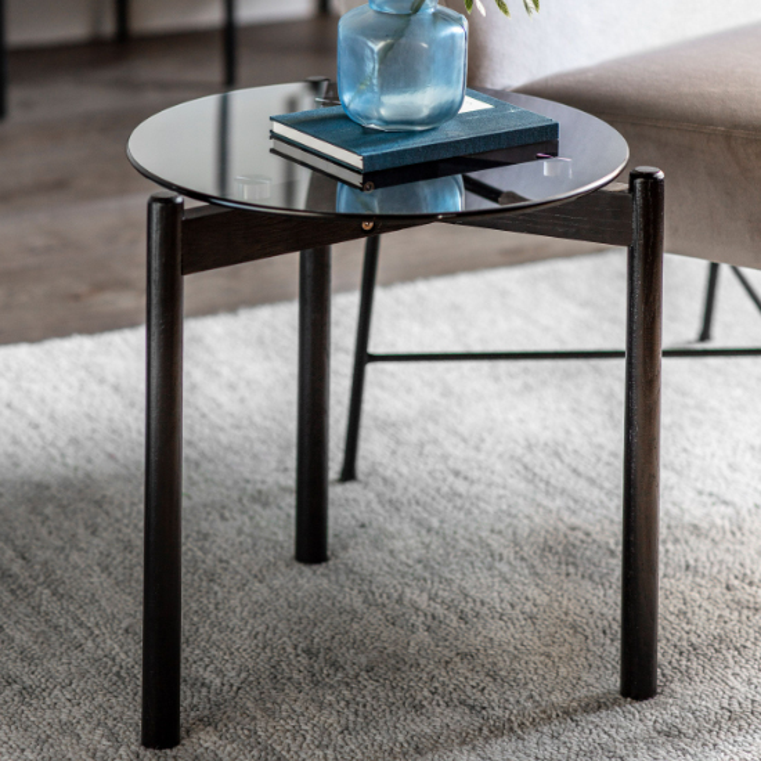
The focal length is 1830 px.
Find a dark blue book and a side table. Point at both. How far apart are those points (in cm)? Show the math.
Dark blue book: pixel (414, 145), depth ≈ 158.0 cm
Side table: pixel (332, 216), depth ≈ 147.5 cm
Gap in the image plane ≈ 9.7 cm
Depth gap = 158.0 - 147.5 = 10.5 cm
Straight-line distance = √(gap in the image plane² + depth gap²) = √(9.7² + 10.5²) = 14.3 cm
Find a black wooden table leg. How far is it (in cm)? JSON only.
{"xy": [163, 478], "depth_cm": 157.4}
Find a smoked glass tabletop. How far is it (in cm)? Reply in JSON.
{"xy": [294, 186], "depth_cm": 153.4}
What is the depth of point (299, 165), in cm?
159.6
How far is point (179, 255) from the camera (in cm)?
151.9
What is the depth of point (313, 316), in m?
1.861
